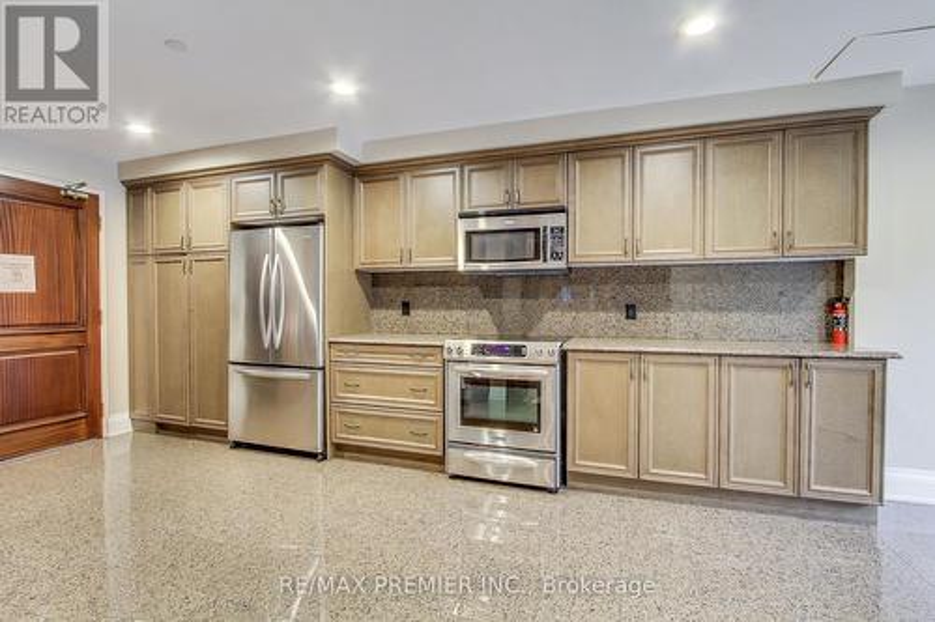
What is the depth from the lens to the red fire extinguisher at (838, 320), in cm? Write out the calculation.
Edges: (838, 297), (838, 348)
Real span across the view ≈ 32.6 cm
Span in pixels = 348 - 297 = 51 px
Focal length ≈ 460 px
Depth = focal length · real span / span in pixels = 460 · 32.6 / 51 = 294.0 cm
